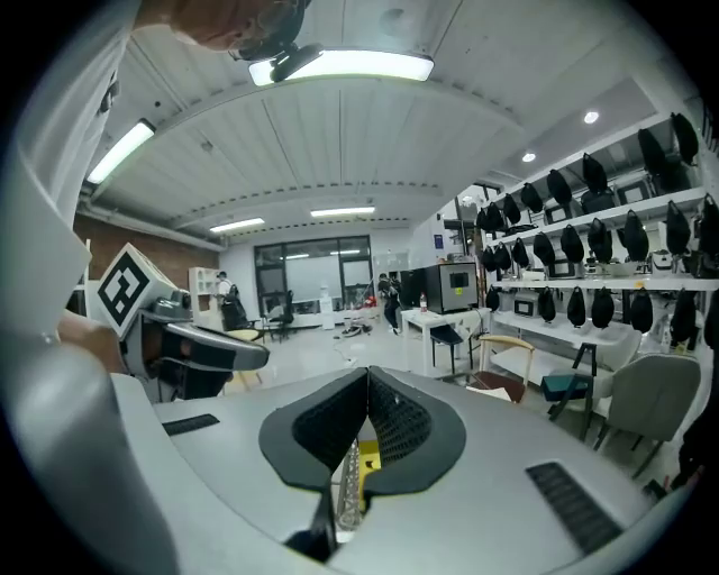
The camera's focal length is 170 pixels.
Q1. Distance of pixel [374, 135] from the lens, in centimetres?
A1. Its depth is about 162.7 centimetres.

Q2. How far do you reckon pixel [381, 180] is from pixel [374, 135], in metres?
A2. Just about 1.012 metres.

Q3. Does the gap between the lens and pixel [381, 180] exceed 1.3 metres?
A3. Yes.

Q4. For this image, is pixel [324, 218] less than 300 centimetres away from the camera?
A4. No.

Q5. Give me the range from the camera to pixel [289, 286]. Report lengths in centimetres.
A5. Pixel [289, 286] sits about 433.1 centimetres away.

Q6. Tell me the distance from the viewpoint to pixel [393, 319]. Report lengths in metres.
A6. Close to 3.458 metres.

